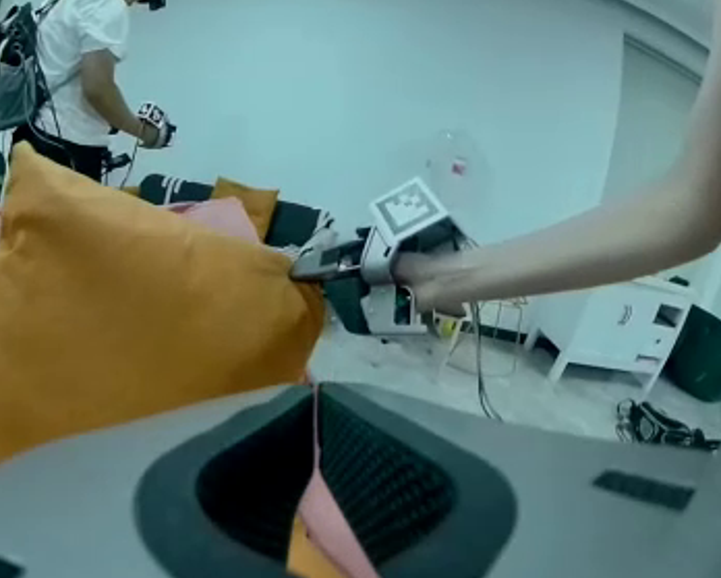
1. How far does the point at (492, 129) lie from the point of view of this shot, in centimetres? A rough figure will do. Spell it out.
one hundred eighty-one centimetres
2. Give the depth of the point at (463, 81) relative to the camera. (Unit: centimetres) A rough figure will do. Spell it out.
one hundred seventy-two centimetres
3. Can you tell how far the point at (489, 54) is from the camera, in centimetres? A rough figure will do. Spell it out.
one hundred sixty-five centimetres
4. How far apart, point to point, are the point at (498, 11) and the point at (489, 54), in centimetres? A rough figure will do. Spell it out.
thirty-four centimetres
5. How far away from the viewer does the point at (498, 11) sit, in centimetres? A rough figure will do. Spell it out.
one hundred fifty-three centimetres
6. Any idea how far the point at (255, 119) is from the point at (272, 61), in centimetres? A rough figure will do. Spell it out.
forty-three centimetres
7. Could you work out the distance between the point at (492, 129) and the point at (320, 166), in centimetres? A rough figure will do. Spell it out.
one hundred seventeen centimetres
